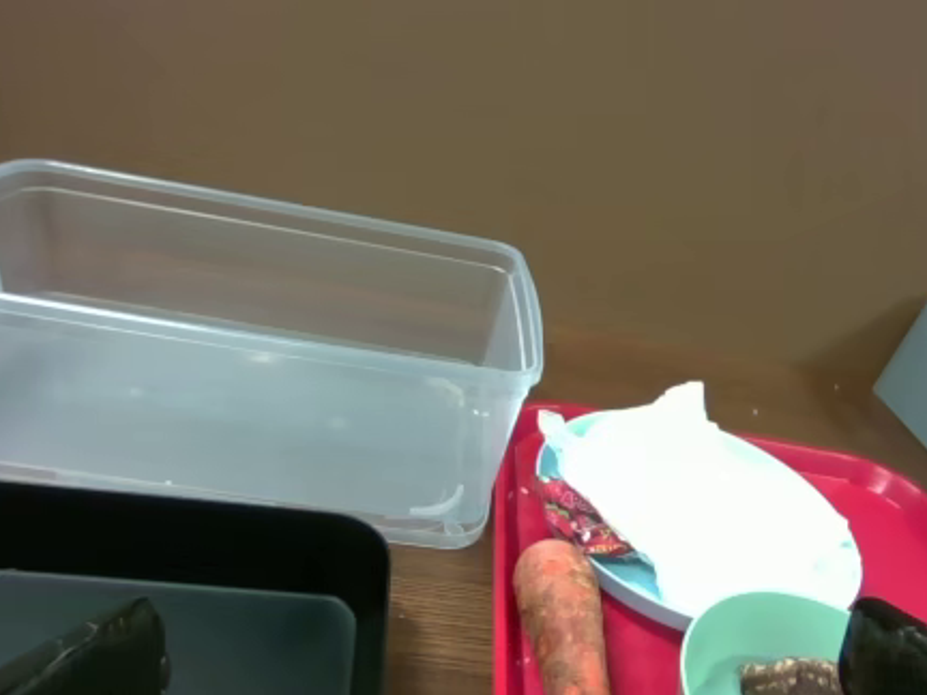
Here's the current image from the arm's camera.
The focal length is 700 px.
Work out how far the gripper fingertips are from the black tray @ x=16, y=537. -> about 27.8 cm
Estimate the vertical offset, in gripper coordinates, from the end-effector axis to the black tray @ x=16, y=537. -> down: 10.8 cm
